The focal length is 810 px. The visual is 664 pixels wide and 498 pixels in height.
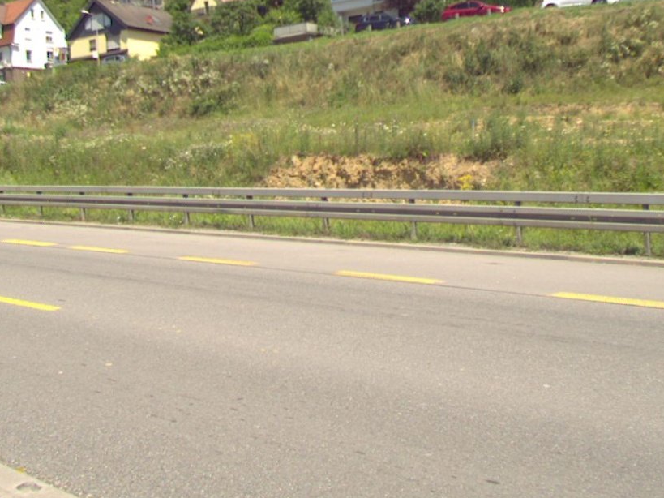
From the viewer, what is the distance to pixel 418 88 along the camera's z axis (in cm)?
3958

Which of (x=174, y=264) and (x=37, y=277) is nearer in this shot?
(x=37, y=277)

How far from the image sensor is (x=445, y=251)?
13.1 metres

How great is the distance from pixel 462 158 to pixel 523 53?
2087 cm

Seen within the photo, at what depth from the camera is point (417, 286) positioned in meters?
9.63

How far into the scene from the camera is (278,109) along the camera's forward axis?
144 feet

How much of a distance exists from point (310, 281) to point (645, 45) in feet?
101

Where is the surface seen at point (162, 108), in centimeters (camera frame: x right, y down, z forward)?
(-1031, -827, 4799)

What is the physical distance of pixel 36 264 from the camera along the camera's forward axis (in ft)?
39.5

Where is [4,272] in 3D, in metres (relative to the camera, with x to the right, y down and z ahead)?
(-4.65, 0.32, 11.33)

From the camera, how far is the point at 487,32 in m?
42.4

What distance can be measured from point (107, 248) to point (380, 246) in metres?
4.91

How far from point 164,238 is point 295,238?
3.02 meters

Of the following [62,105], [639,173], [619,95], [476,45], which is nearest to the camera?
[639,173]

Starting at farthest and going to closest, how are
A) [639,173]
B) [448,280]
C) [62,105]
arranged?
[62,105], [639,173], [448,280]

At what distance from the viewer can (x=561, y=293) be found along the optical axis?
915cm

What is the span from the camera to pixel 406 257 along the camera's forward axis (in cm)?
1275

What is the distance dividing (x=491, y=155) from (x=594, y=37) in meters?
21.7

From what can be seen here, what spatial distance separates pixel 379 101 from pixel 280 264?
1184 inches

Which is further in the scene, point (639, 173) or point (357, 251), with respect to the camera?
point (639, 173)

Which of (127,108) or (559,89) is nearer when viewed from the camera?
(559,89)

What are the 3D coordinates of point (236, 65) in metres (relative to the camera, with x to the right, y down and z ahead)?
(-6.04, -11.21, 49.95)

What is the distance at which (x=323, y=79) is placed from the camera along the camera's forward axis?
148 ft
